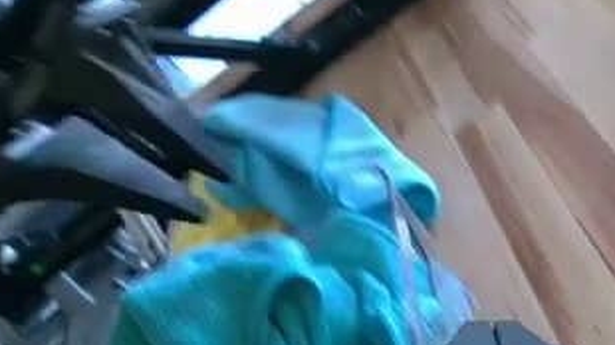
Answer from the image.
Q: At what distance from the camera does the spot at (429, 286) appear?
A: That's 13.1 inches.
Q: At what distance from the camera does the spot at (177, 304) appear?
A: That's 14.0 inches.
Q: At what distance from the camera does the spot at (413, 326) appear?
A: That's 11.1 inches.
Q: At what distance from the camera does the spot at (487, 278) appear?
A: That's 15.4 inches.
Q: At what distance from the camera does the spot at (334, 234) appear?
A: That's 14.2 inches.
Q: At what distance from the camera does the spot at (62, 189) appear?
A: That's 10.9 inches.
